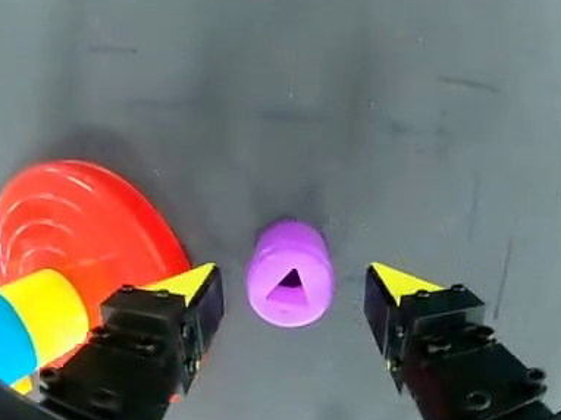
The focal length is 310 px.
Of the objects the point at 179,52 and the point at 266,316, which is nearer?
the point at 266,316

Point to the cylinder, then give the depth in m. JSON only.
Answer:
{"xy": [290, 275], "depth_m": 0.104}

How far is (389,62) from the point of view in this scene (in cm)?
14.5

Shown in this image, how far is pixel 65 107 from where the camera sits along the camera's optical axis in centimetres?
15.7

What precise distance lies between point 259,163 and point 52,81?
0.158 meters

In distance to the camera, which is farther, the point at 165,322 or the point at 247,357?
the point at 247,357

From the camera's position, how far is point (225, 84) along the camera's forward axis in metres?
0.151

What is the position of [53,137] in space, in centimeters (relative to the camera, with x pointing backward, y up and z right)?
(-15.9, 3.9, -14.9)

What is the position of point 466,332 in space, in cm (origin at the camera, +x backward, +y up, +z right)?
(-7.1, -3.7, 5.0)

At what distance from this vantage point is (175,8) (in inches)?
5.82

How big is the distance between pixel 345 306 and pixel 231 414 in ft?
0.356

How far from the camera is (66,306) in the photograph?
0.440ft

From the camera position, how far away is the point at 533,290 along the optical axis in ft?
0.503

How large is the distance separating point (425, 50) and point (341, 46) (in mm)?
49

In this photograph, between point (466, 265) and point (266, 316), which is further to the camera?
point (466, 265)

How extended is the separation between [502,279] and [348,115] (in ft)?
0.458

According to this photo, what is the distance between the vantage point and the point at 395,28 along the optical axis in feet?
0.468

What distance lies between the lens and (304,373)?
164 millimetres
